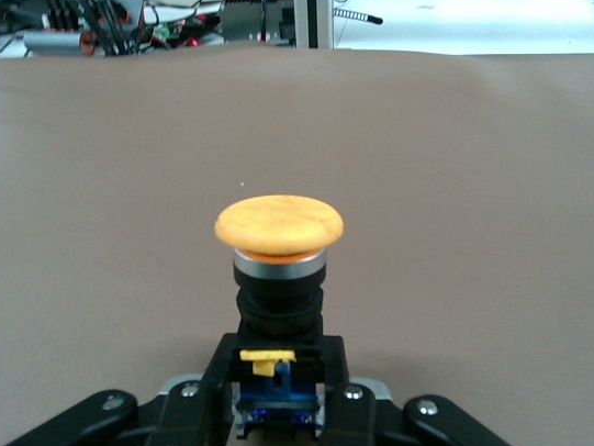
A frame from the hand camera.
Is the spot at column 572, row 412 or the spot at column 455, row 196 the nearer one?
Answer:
The spot at column 572, row 412
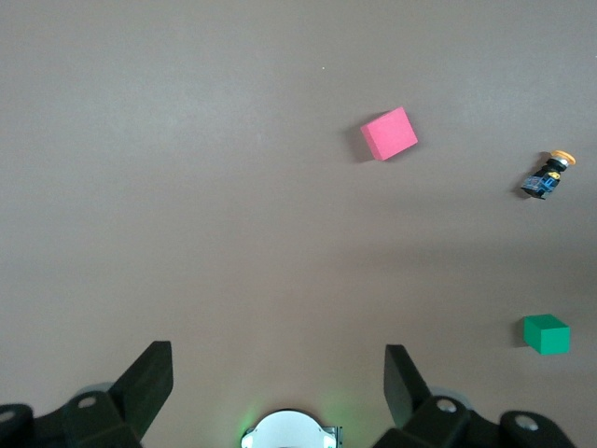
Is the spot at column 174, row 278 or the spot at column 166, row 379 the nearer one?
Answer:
The spot at column 166, row 379
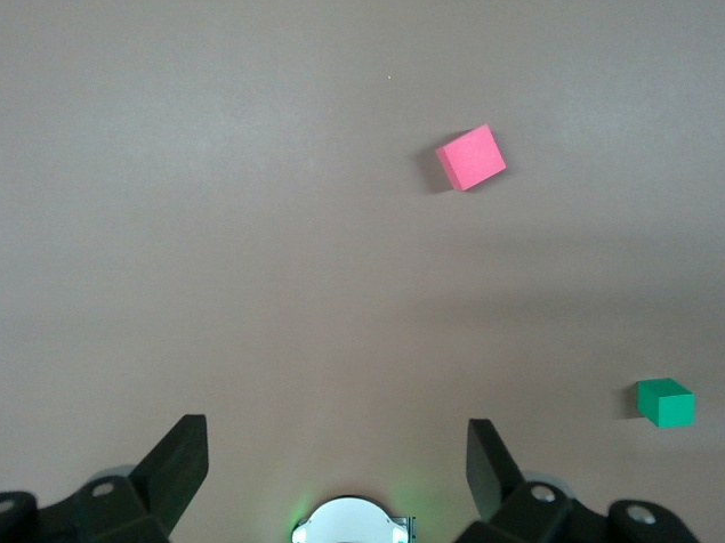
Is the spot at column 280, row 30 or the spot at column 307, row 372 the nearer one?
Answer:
The spot at column 280, row 30
